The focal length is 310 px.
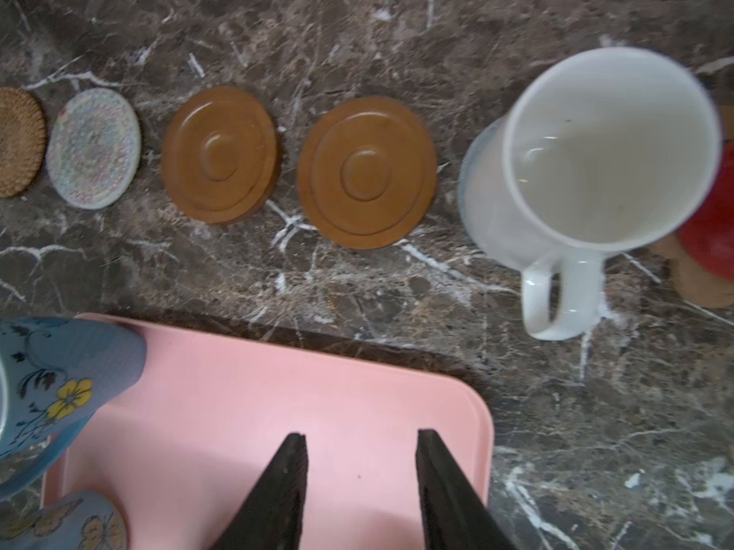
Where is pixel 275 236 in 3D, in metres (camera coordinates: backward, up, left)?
(-0.259, 0.031, 0.078)

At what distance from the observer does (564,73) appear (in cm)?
13.4

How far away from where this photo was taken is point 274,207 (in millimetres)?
260

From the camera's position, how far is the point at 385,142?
0.768 feet

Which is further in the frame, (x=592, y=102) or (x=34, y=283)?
(x=34, y=283)

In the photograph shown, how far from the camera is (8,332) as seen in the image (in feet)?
0.602

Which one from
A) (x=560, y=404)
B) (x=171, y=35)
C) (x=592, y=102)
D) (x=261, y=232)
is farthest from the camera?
(x=171, y=35)

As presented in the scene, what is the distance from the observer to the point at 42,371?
0.187 m

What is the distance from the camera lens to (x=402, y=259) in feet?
0.785

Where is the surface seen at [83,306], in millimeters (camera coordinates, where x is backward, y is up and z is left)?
(-294, -28, 274)

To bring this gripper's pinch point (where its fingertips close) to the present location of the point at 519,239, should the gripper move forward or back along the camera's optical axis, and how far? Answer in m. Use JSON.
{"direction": "forward", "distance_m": 0.060}

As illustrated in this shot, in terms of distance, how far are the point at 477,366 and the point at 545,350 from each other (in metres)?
0.047

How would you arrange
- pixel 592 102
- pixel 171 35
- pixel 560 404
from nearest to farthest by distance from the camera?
pixel 592 102 → pixel 560 404 → pixel 171 35

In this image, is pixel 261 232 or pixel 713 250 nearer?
pixel 713 250

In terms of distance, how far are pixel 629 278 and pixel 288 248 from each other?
248mm

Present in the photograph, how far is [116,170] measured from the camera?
28.1cm

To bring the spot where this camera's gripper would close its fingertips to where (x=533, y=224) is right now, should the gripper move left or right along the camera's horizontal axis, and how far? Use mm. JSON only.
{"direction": "right", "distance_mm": 74}

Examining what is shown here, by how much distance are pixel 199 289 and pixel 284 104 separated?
167 millimetres

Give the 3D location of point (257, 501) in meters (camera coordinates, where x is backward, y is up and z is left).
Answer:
(-0.066, -0.045, 0.023)

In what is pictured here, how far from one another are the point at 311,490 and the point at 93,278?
0.894 ft

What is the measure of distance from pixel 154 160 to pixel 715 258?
0.418 meters

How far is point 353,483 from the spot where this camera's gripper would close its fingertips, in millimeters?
177

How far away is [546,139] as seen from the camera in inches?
8.45

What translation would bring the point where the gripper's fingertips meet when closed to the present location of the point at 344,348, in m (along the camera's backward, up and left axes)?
(-0.152, -0.005, 0.016)

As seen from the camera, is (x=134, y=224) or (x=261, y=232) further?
(x=134, y=224)

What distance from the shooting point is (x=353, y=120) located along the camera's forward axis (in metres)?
0.238

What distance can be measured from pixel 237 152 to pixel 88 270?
187 millimetres
